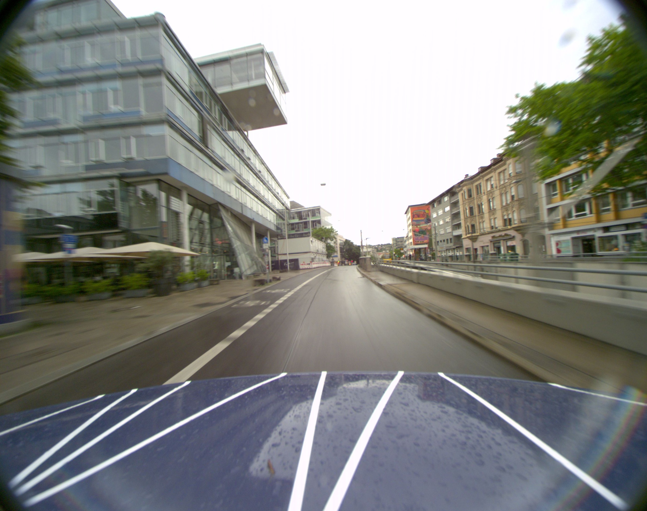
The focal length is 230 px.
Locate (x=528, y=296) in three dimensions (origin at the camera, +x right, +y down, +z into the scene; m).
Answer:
(3.94, 0.75, 4.39)

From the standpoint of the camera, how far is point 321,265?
47.9 meters

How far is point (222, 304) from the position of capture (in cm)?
890

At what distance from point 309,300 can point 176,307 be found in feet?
16.8

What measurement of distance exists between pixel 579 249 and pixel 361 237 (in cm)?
2648

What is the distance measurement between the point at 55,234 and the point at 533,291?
25.7m

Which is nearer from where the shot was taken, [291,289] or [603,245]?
[291,289]

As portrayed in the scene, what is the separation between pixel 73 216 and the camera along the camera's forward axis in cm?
1604

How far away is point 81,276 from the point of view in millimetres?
19661

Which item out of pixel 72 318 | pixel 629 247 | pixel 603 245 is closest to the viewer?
pixel 72 318

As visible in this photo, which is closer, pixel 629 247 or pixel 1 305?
pixel 1 305

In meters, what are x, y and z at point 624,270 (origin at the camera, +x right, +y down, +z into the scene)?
(12.72, 0.54, 9.64)

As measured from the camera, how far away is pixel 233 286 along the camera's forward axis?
591 inches

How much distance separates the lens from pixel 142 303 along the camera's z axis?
1049 centimetres

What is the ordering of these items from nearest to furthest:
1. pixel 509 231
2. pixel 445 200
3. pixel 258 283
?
pixel 258 283 → pixel 509 231 → pixel 445 200

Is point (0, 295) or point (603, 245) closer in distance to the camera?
point (0, 295)

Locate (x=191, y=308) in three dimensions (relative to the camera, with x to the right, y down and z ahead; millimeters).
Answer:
(-5021, 1872, 8527)

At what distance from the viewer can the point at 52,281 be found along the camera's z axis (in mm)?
17159

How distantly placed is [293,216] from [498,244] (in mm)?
54263

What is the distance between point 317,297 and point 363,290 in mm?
2500

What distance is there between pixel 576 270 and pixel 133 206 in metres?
27.8

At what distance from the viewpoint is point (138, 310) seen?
28.9 feet

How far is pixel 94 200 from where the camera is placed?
1770cm
